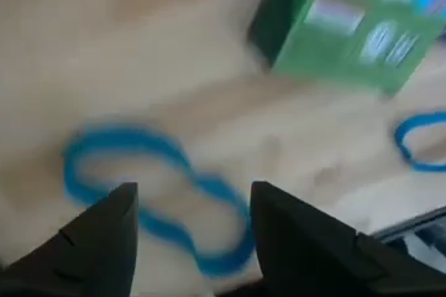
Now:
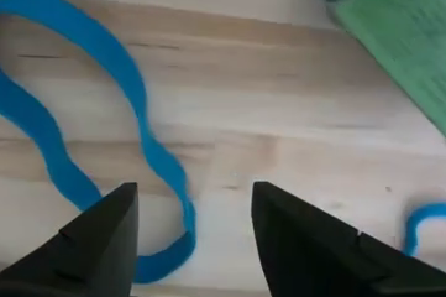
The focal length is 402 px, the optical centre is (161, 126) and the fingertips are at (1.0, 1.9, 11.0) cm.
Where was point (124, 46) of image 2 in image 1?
[164, 133]
